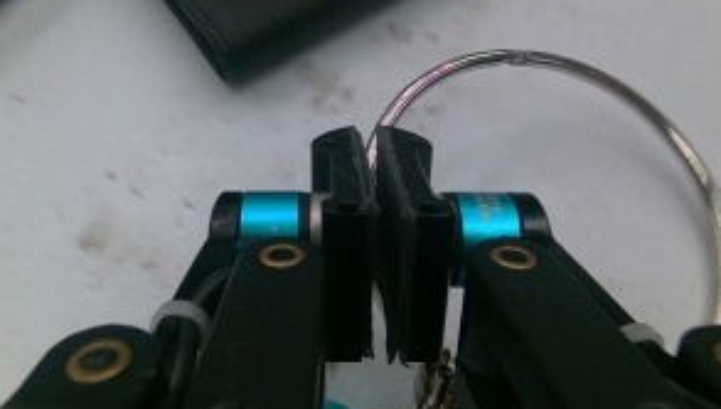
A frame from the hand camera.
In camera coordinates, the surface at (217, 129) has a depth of 5.9 inches.
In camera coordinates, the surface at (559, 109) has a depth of 6.0 inches.
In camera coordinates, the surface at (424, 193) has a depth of 3.5 inches.
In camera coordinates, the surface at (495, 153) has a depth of 5.8 inches.
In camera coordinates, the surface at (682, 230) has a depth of 5.4 inches.
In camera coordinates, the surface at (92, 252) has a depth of 5.3 inches.
